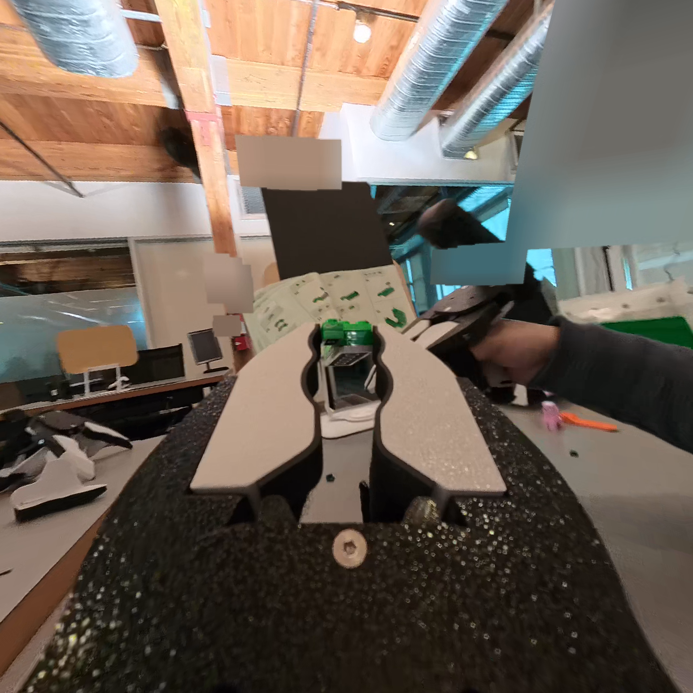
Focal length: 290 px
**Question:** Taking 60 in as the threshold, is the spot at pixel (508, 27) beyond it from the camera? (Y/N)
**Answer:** Y

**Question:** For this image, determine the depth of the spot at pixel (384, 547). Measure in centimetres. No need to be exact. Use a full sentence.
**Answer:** In camera coordinates, the spot at pixel (384, 547) has a depth of 5 cm.

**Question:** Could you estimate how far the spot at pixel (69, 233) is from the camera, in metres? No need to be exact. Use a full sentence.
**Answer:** Looking through the camera, the spot at pixel (69, 233) is about 3.28 m away.

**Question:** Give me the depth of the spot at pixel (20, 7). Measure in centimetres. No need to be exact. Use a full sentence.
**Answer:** From the lens, the spot at pixel (20, 7) is about 136 cm away.

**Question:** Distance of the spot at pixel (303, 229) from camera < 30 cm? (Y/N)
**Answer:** N

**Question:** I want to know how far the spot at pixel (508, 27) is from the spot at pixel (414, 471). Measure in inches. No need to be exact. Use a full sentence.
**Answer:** Between the spot at pixel (508, 27) and the spot at pixel (414, 471), the distance is 169 in.

